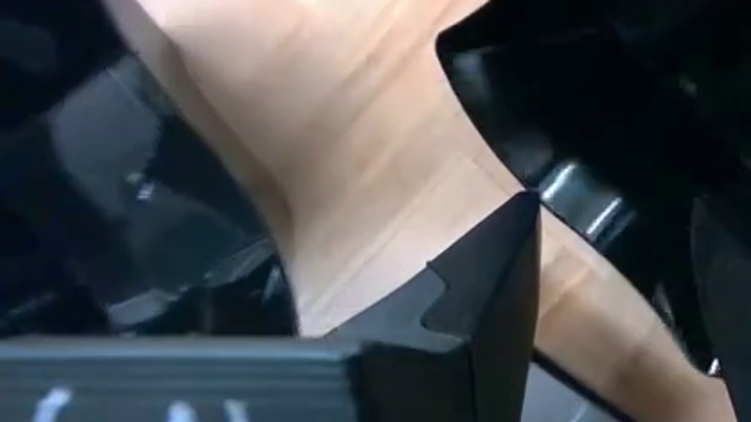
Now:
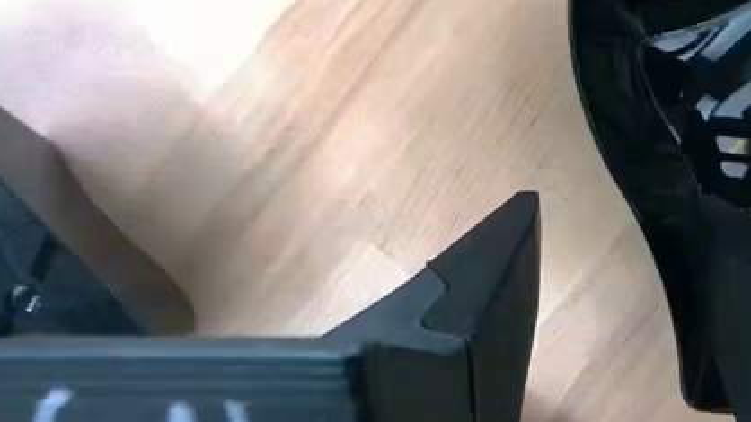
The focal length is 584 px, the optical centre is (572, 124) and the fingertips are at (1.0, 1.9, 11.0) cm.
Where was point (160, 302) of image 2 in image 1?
[265, 193]
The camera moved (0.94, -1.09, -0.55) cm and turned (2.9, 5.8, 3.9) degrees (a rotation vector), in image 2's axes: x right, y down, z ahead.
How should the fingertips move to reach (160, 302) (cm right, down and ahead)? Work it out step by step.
Same point in image 1: (265, 193)
Lens distortion: small
Without the rotation = (265, 193) rotated by (-2.9, -5.8, -3.9) degrees = (189, 253)
Shift in y = 253 - 302 = -49 px
Pixels from centre = 253 - 124 = 129 px
Depth = (focal length * move down - pixels from centre * move ahead) / shift = (584 * (-1.09) - 129 * (-0.55)) / (-49) = (-636.56 - (-70.95)) / (-49) = -565.61 / (-49) = 11.5 cm
Right of the camera = (x - centre x) * depth / focal length = (160 - 572) * 11.5 / 584 = -8.1 cm
Down from the camera = (y - centre y) * depth / focal length = (302 - 124) * 11.5 / 584 = 3.5 cm
From the fingertips = (right, down, depth) - fingertips = (-8.1, 3.5, 11.5) - (1.0, 1.9, 11.0) = (-9.1, 1.6, 0.5) cm
If I closed now, would that point be between the fingertips? no
